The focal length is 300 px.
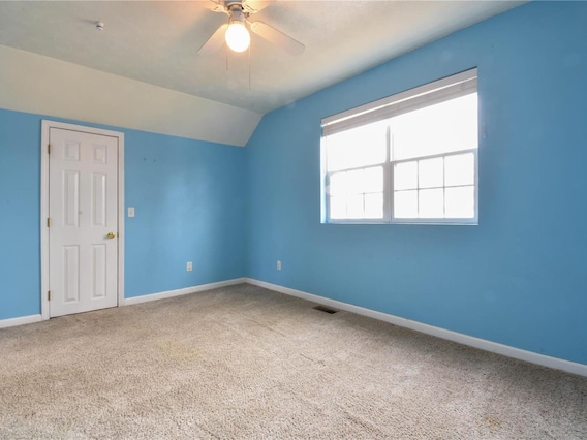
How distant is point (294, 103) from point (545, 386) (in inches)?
146

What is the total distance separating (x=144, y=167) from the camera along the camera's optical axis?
3.94 m

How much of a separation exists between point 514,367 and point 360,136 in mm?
2458

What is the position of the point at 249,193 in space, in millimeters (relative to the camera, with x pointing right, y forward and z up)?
(-692, 4840, 417)

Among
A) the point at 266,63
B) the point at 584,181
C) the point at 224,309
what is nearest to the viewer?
the point at 584,181

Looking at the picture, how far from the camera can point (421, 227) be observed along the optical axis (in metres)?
2.74

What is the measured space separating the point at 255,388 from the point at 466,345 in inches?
67.9

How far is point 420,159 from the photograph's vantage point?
2.78 metres

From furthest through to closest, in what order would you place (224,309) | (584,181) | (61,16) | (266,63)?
(224,309)
(266,63)
(61,16)
(584,181)

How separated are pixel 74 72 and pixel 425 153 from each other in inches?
138

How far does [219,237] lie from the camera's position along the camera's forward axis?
183 inches

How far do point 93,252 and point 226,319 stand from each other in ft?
5.89

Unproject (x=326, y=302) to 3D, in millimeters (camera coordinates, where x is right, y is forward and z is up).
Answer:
(396, 3631, -990)

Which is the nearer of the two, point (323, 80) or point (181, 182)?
point (323, 80)

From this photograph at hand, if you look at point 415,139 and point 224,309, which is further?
point 224,309

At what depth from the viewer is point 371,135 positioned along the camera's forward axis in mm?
3226

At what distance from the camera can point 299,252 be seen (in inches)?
157

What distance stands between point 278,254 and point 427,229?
219cm

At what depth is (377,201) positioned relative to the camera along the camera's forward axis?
3172mm

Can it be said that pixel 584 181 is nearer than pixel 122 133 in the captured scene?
Yes

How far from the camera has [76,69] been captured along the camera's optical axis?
3.05 metres

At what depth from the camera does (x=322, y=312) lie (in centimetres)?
335

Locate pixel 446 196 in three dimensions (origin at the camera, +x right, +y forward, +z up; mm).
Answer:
(1347, 2619, 202)
